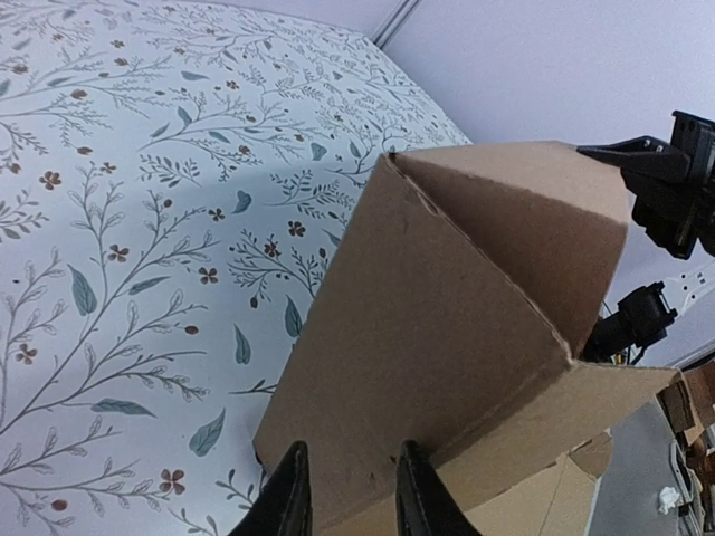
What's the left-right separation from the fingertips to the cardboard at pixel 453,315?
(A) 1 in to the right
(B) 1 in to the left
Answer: (A)
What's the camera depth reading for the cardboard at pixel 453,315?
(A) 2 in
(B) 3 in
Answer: (B)
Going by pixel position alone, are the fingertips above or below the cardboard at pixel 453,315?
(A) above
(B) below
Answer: (B)
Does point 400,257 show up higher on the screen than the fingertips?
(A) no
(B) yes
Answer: (B)
